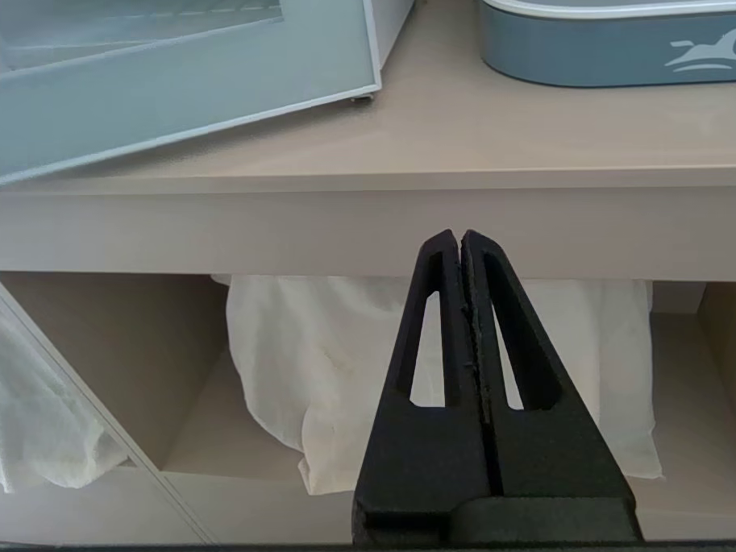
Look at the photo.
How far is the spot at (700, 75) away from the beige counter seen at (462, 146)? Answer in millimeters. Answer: 201 millimetres.
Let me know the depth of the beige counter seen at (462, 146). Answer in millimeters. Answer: 365 millimetres.
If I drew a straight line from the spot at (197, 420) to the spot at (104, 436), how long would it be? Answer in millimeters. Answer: 125 millimetres.
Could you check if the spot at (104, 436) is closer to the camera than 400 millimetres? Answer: No.
